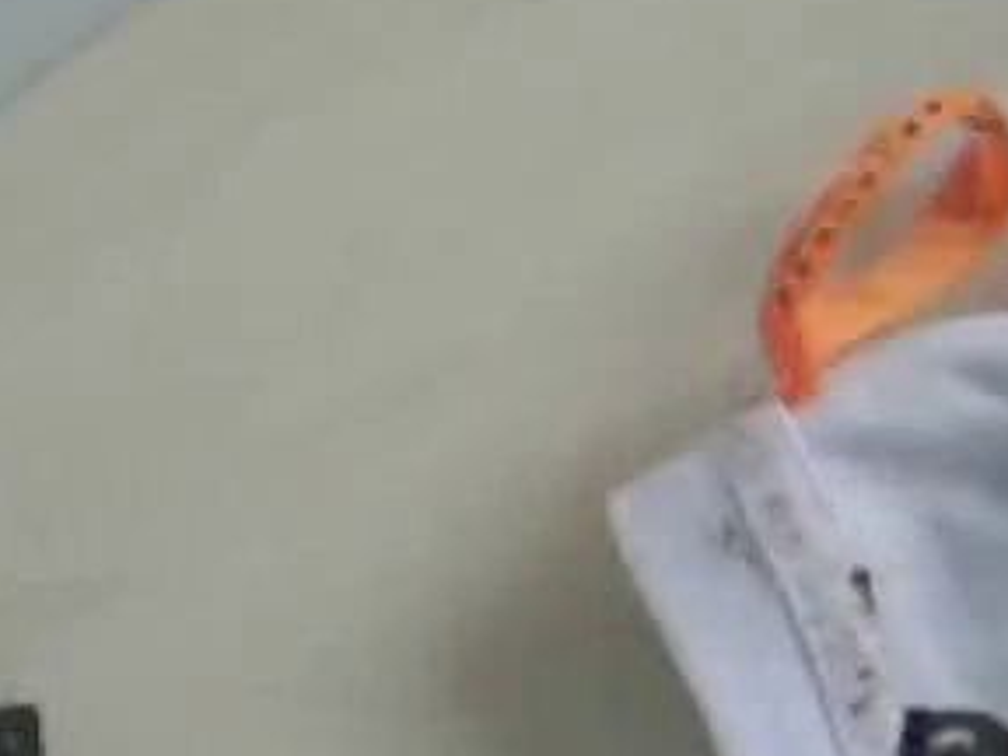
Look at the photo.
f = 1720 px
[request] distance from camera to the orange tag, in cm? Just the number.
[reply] 24.4
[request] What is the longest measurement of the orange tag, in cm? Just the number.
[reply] 4.6
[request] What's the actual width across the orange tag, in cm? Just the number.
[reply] 2.1
